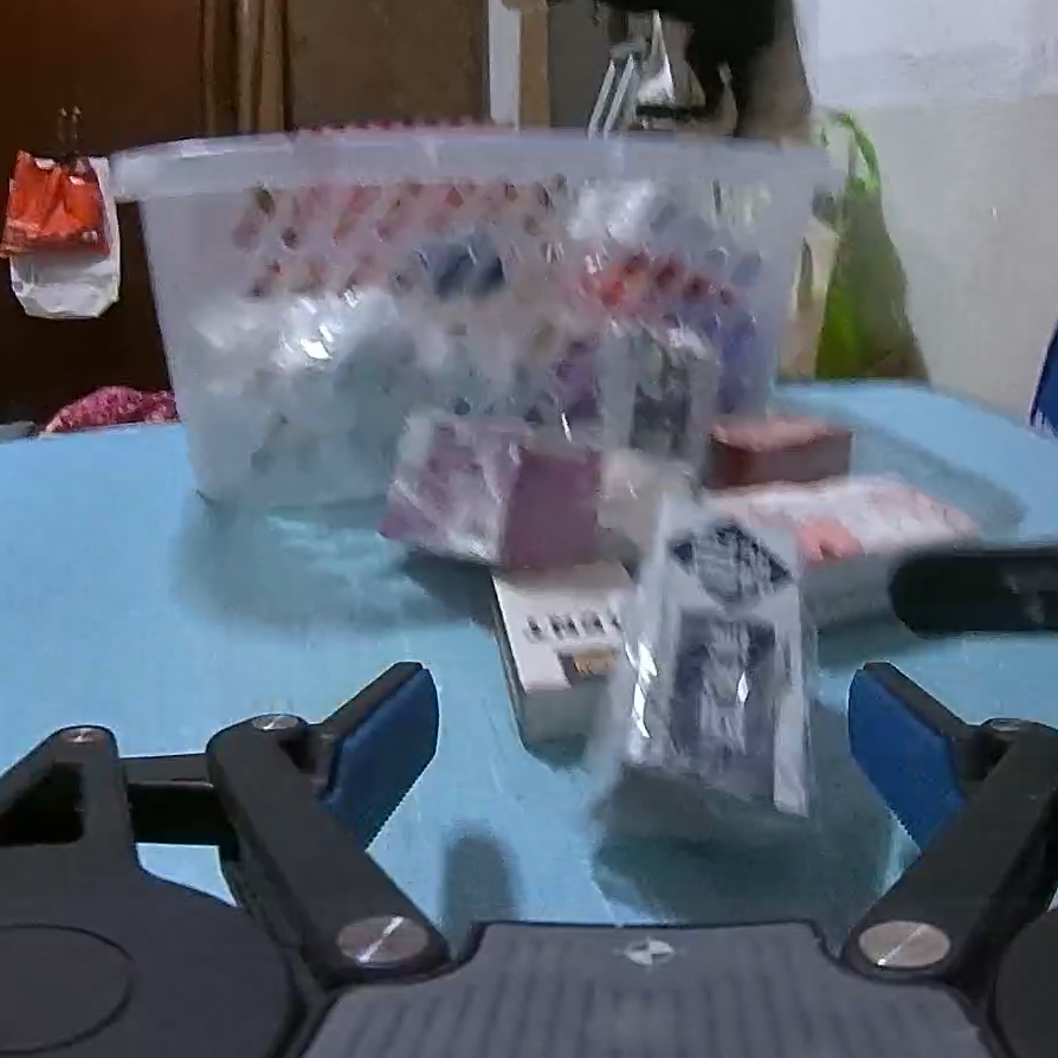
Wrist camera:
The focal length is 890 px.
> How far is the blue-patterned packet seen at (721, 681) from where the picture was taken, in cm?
15.1 centimeters
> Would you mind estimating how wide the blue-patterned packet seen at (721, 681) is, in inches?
1.4 inches
